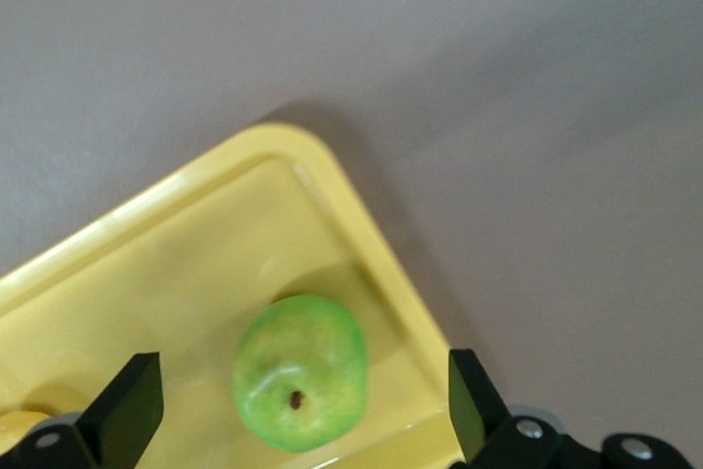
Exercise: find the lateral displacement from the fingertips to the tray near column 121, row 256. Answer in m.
left 0.12 m
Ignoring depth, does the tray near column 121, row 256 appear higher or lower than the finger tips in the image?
higher
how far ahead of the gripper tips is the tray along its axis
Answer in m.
0.14 m
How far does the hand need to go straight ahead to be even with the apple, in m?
0.08 m
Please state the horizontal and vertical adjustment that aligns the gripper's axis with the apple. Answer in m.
left 0.01 m, down 0.05 m
